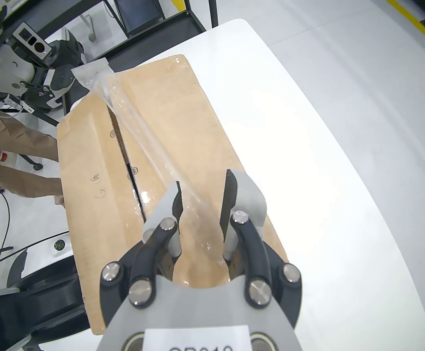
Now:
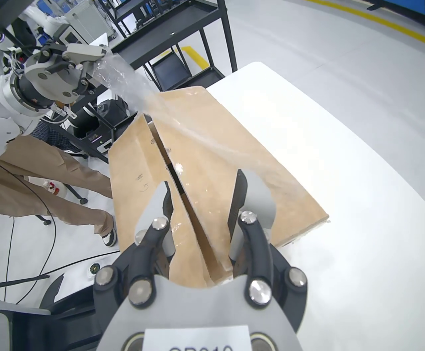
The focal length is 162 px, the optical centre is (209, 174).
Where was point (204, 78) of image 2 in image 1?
[178, 25]
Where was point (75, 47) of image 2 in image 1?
out of view
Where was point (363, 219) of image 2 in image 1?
[320, 216]
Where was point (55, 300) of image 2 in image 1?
[22, 276]
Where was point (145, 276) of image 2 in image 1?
on the gripper
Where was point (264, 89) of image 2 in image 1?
[247, 58]
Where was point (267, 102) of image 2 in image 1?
[248, 76]
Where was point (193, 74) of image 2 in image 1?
[166, 15]
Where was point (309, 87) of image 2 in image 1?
[293, 53]
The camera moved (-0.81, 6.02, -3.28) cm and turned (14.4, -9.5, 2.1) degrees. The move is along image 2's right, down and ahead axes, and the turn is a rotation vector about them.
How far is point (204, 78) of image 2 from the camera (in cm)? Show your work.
In image 1: (178, 25)
Lens distortion: too large to triangulate
Estimated depth: about 96.8 cm
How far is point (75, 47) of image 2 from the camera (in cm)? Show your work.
In image 1: out of view, so can't triangulate
Estimated depth: about 19.6 cm
